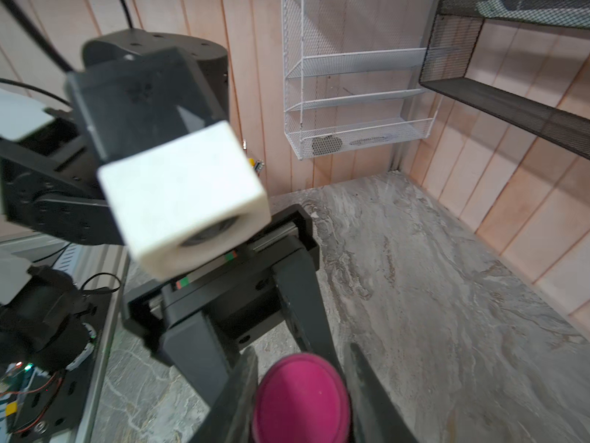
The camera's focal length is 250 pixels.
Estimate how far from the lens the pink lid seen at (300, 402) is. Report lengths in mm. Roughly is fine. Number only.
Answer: 78
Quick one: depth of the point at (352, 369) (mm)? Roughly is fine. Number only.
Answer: 79
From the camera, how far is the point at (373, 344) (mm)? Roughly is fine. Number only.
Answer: 380
